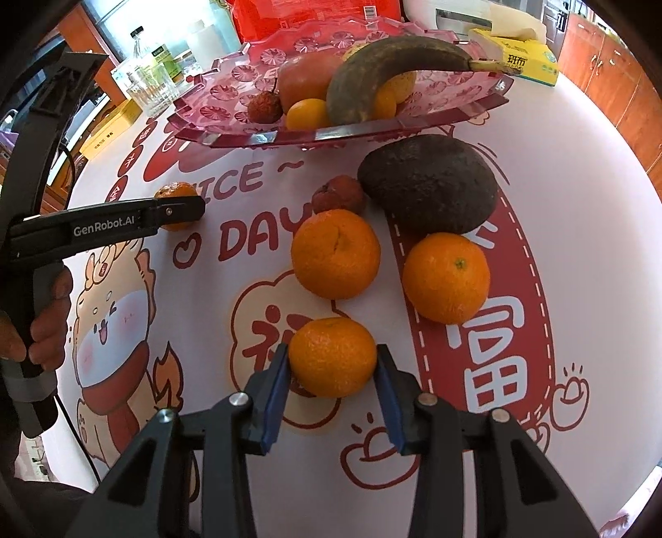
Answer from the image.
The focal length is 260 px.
i need the depth for the dark avocado at 430,184
Answer in mm. Reply in plain English.
The camera is separated from the dark avocado at 430,184 by 106 millimeters.
camera to the lychee at 339,194 longer than camera to the spot at 139,149? True or false?
false
Given 90 millimeters, is the spot at 409,280 nearer the camera than that? True or false?
false
What's the camera depth reading for the spot at 156,140 (mm)? Reply in plain English.
Seen from the camera, the spot at 156,140 lies at a depth of 254 millimeters.
How far is the spot at 216,321 from me, looking through this camera (mm)? Reply in plain English.
The image puts the spot at 216,321 at a depth of 150 millimeters.
I need to know: is the spot at 503,140 nearer the camera than the spot at 279,356 is? True or false?
false
